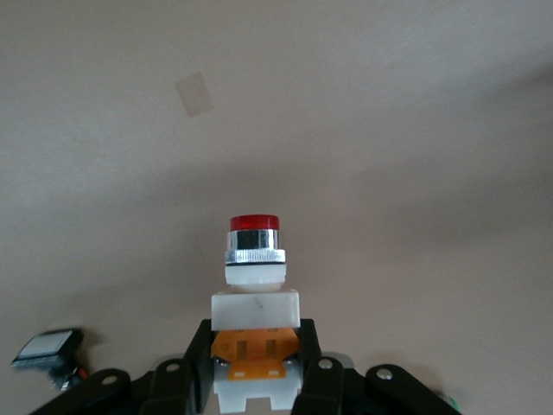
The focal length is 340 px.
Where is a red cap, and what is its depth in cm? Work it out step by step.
Location: (254, 223)
Edges: (230, 222), (278, 221)
Size in the image = √((278 - 230)² + (222 - 221)²) = 48 px
Physical size ≈ 2.2 cm
Distance = focal length · physical size / size in the image = 340 · 2.2 / 48 = 15.6 cm
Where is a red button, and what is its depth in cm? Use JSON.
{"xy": [255, 285], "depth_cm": 14.7}
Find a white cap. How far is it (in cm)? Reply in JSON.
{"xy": [47, 346], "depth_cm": 31.6}
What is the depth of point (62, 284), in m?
0.320
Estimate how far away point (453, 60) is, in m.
0.244
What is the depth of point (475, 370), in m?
0.314
